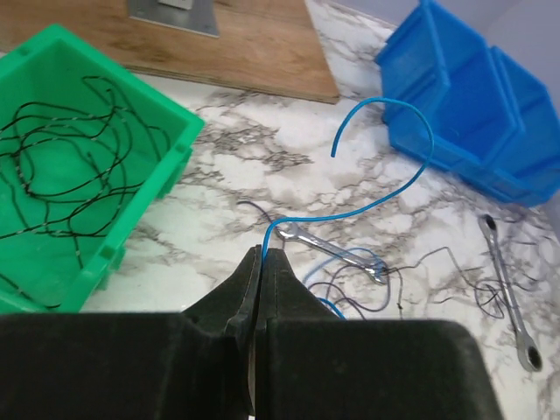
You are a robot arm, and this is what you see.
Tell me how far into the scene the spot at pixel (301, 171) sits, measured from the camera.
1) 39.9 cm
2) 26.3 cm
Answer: 1
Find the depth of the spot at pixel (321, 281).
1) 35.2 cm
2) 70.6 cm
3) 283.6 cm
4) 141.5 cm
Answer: 1
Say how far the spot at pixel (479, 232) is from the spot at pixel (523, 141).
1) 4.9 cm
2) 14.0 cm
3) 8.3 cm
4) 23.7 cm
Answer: 4
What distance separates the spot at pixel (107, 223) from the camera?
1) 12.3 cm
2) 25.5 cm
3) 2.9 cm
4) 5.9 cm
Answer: 2
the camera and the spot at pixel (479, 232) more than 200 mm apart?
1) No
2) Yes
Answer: 2
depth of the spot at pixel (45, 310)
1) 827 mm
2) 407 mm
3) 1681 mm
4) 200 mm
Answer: 4
